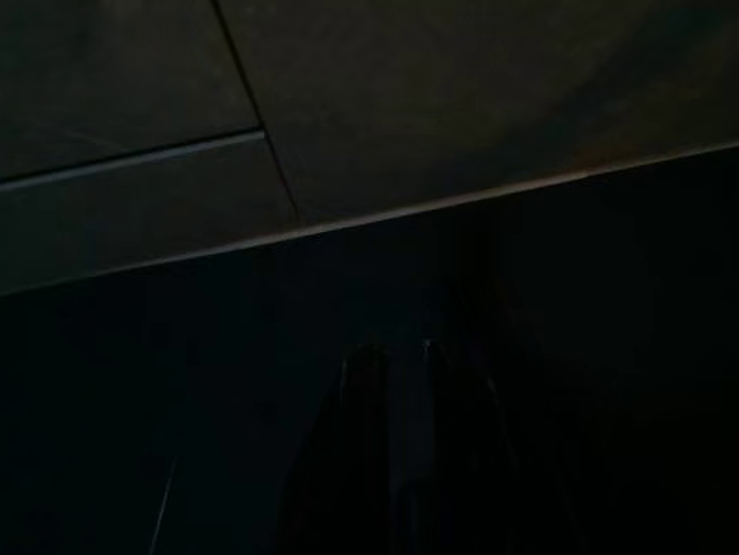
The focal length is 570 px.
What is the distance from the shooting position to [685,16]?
0.35 metres

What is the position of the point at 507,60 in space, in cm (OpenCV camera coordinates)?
(9.1, -14.2, 36.2)

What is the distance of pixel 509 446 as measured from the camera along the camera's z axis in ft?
0.24

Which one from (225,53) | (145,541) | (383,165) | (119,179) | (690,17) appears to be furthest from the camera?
(145,541)

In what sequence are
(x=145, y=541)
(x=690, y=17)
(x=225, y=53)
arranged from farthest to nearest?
(x=145, y=541)
(x=690, y=17)
(x=225, y=53)

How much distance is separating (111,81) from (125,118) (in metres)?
0.04

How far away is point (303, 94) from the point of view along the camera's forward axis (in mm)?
350

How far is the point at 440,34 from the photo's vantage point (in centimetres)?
31.8

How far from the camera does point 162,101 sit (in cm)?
32.8

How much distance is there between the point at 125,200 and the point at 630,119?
17.76 inches

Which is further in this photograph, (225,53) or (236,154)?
(236,154)

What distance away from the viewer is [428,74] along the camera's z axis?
35.8 cm

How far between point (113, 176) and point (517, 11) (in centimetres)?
29.8

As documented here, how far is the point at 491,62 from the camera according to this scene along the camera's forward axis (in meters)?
0.36

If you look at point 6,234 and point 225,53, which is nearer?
point 225,53

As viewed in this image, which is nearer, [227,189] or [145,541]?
[227,189]

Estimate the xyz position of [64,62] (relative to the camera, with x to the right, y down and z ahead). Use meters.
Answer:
(-0.154, -0.109, 0.278)

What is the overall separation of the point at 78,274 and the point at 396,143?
15.68 inches

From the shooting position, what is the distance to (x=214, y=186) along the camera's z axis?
1.522 ft

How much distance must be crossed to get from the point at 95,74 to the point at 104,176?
0.13 meters

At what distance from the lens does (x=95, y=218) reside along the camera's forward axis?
481 mm

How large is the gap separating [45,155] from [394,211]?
1.190ft

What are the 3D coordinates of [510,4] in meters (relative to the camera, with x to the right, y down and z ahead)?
(0.078, -0.151, 0.305)
